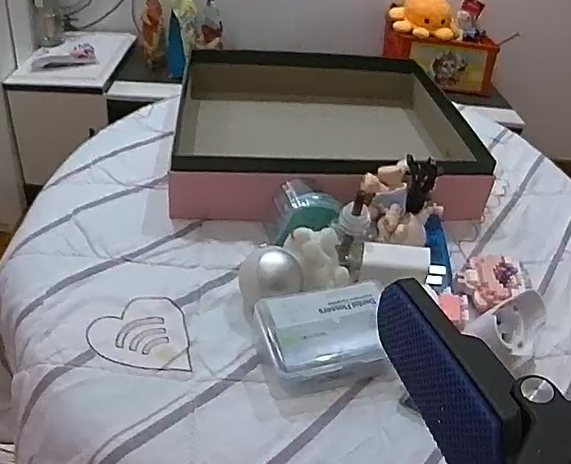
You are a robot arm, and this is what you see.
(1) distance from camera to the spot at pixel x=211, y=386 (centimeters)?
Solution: ~29.6 cm
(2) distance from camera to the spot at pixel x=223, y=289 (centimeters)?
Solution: ~35.8 cm
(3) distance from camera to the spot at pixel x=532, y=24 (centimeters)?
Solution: ~151.5 cm
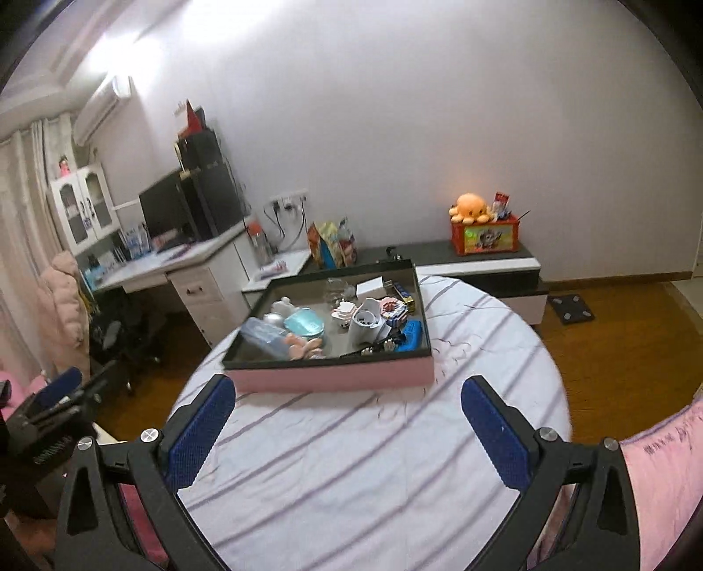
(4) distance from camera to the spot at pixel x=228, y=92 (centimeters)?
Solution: ~109.5 cm
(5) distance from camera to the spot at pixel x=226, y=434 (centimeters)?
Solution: ~30.3 cm
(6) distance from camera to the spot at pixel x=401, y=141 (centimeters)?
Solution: ~116.1 cm
